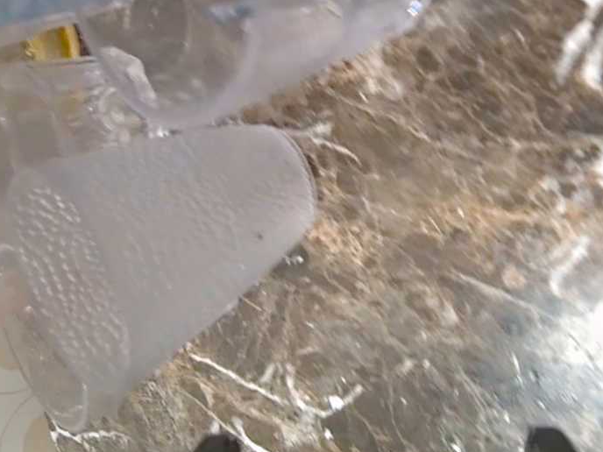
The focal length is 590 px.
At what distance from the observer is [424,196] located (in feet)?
0.722

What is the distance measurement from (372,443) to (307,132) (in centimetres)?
14.2

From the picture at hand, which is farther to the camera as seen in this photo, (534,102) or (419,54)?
(419,54)

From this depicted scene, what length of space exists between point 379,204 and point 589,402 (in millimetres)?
100

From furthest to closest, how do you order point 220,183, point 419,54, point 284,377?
point 284,377 > point 220,183 > point 419,54

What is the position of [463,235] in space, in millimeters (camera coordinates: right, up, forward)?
(60, -3, 214)

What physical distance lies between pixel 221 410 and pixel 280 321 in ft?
0.342

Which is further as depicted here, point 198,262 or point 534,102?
point 198,262

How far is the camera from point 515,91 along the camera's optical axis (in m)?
0.178

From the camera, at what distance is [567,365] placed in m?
0.202

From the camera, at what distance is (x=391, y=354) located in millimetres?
264

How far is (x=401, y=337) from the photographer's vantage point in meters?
0.256

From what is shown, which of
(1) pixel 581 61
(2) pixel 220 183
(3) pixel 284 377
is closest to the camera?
(1) pixel 581 61

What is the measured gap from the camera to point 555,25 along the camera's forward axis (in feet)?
0.529

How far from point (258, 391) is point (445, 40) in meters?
0.228

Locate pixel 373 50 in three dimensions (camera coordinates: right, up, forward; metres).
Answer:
(0.027, 0.061, 0.212)

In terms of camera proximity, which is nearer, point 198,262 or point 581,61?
point 581,61

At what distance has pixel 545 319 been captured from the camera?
20.2cm

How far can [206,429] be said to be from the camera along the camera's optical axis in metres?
0.416

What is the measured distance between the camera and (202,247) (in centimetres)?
21.3

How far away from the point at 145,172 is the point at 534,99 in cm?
13.2

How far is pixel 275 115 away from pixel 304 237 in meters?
0.055

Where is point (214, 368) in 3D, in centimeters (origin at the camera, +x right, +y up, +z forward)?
(-4.9, -7.6, 38.2)
